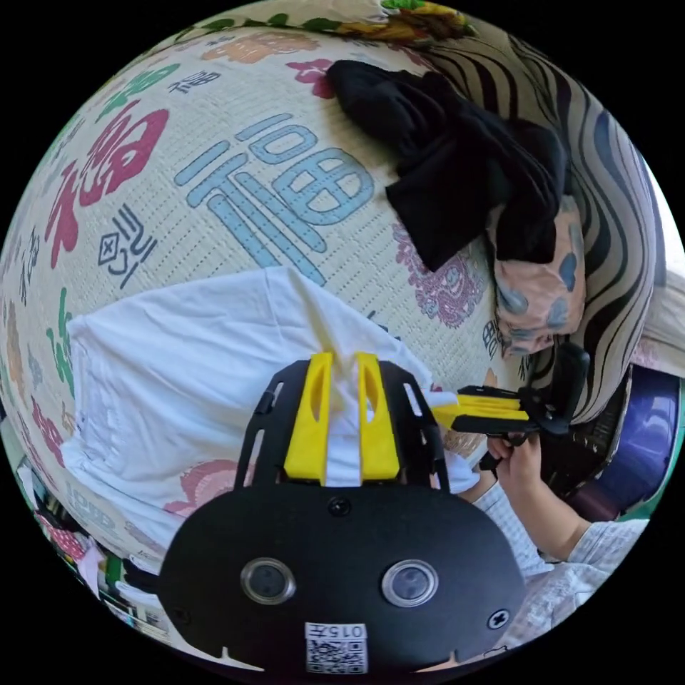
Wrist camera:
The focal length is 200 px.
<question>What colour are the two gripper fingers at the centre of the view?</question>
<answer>Yellow</answer>
<question>Give the depth of the patterned mat at (235,185) relative to the camera. Report lengths in cm. Just the number.</question>
<answer>13.8</answer>
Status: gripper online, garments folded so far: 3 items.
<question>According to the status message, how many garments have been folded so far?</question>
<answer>3 items</answer>
<question>Find the distance between the spot at pixel (229,242) and the camera. Report lengths in cm. Just the number.</question>
<answer>15.1</answer>
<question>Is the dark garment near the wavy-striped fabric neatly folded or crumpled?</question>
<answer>Crumpled</answer>
<question>How far from the camera would you say the spot at pixel (493,232) is in cm? Just the number.</question>
<answer>23.9</answer>
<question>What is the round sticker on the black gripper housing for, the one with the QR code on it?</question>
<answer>The QR code sticker is rectangular, not round.</answer>
<question>How much distance separates the camera from the spot at pixel (387,280) in cm? Just the number.</question>
<answer>21.7</answer>
